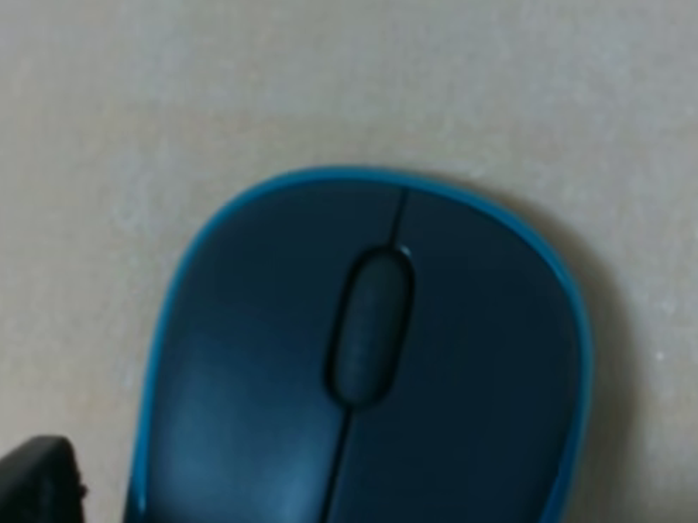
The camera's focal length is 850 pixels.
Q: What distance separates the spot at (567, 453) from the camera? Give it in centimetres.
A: 11.5 centimetres.
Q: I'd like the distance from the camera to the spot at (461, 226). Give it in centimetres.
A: 12.1 centimetres.
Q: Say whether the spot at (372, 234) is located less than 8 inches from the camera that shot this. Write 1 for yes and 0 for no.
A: 1
